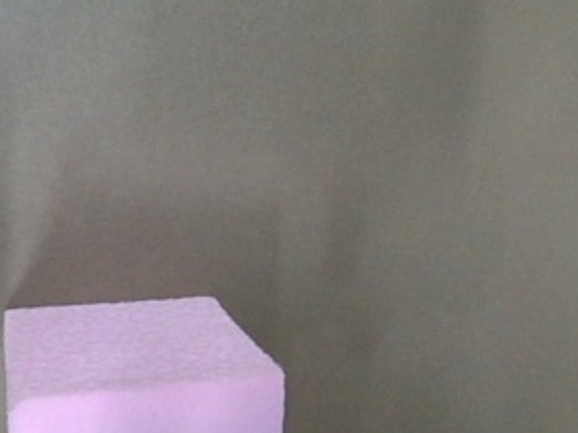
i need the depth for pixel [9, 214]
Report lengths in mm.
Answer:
196 millimeters
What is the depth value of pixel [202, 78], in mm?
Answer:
207 millimeters
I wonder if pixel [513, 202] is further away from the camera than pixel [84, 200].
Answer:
Yep
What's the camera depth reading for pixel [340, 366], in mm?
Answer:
235 millimeters
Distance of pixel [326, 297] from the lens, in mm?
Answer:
230 millimeters
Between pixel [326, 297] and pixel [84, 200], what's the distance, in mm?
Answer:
75 millimeters
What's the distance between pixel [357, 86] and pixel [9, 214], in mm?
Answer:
99 millimeters
